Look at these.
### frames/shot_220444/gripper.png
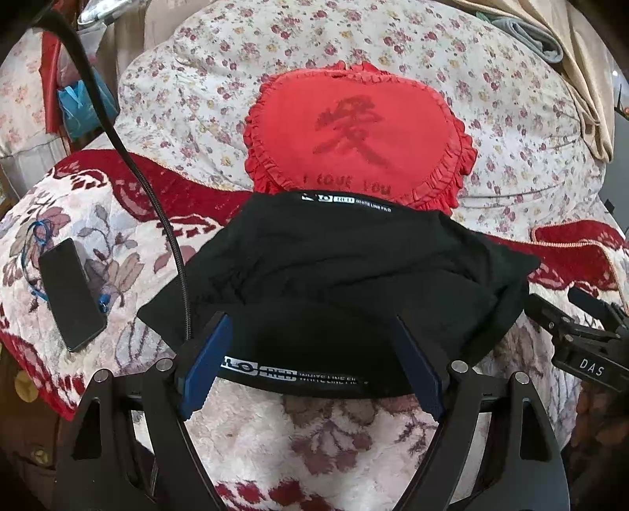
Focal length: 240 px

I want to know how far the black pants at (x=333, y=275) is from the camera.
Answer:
Approx. 24.5 centimetres.
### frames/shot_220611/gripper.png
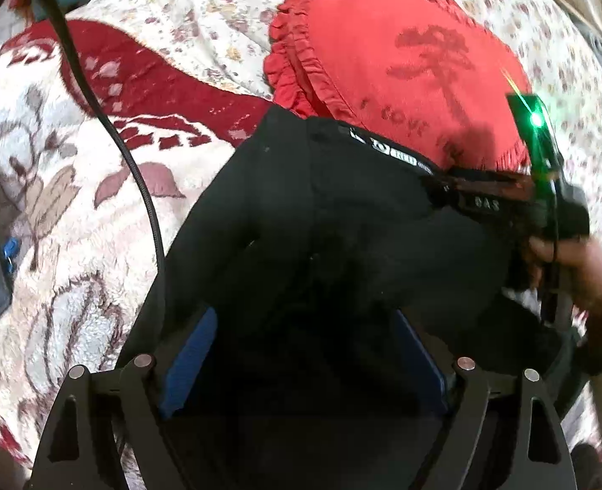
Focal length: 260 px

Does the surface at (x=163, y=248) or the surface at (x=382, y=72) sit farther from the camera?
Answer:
The surface at (x=382, y=72).
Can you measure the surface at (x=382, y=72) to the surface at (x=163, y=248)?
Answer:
Approx. 24.9 centimetres.
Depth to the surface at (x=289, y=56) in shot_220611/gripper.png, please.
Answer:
Approx. 24.4 centimetres.
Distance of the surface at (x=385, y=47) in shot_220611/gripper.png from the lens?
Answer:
Approx. 19.9 centimetres.
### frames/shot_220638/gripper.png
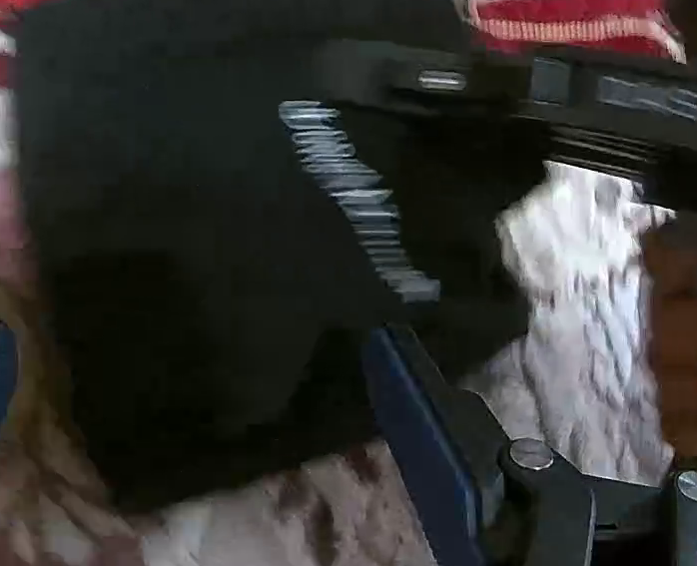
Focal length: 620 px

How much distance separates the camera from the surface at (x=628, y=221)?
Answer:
Approx. 43.0 centimetres.
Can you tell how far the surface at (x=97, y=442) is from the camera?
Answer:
Approx. 18.1 centimetres.
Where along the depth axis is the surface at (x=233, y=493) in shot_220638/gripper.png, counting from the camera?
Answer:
Approx. 20.3 centimetres.
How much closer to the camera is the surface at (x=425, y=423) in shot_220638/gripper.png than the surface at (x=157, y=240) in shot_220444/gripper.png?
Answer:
23.0 centimetres.
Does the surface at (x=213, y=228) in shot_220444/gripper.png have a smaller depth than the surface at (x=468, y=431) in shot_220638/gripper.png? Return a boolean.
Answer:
False
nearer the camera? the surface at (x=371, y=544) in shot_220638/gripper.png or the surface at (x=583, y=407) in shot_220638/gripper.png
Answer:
The surface at (x=371, y=544) in shot_220638/gripper.png.
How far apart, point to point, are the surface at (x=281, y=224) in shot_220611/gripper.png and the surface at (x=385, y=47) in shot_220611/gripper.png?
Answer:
Approx. 22.6 centimetres.
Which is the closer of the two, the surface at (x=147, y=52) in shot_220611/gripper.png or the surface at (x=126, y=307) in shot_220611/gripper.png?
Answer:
The surface at (x=126, y=307) in shot_220611/gripper.png.
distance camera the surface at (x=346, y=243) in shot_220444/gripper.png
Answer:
Approx. 26.5 centimetres.
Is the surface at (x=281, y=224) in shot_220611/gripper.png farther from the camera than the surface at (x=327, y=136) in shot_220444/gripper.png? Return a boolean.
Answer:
False
